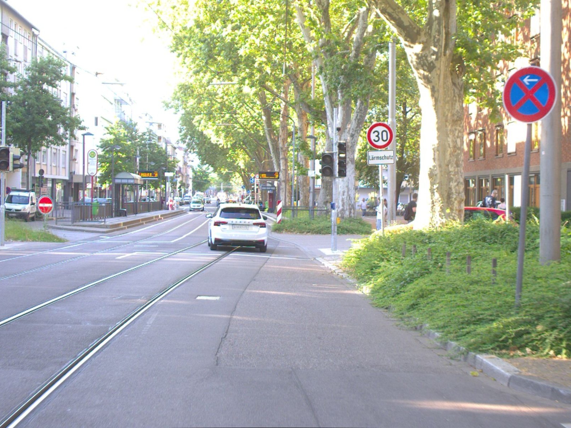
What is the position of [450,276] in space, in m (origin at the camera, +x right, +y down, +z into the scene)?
(2.36, 0.89, 17.56)

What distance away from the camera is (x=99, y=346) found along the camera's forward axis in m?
12.8

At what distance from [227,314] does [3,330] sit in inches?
136

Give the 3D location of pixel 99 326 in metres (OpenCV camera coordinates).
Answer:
(-2.20, 1.32, 14.42)

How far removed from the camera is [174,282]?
2196 centimetres

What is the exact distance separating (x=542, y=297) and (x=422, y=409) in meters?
4.09

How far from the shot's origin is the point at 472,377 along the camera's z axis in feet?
37.4

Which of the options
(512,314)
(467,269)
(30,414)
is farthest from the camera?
(467,269)

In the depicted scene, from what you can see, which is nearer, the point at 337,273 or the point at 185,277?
the point at 185,277

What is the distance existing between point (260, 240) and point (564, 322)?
2412cm

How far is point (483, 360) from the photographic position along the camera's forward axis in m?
12.0

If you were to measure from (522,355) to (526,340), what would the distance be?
311mm

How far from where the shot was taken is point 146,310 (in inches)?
657

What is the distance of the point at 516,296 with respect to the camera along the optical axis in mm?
13344

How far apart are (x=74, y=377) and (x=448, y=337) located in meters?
4.93

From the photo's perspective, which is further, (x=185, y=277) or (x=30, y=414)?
(x=185, y=277)

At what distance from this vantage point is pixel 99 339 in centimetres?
1323

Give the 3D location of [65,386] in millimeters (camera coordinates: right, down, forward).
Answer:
(-1801, 1407, 9990)

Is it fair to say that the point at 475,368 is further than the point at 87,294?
No

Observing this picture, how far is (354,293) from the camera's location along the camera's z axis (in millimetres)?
21299

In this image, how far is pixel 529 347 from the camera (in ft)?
39.4

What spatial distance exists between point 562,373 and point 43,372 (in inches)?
180

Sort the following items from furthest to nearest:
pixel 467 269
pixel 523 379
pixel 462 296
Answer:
pixel 467 269 → pixel 462 296 → pixel 523 379
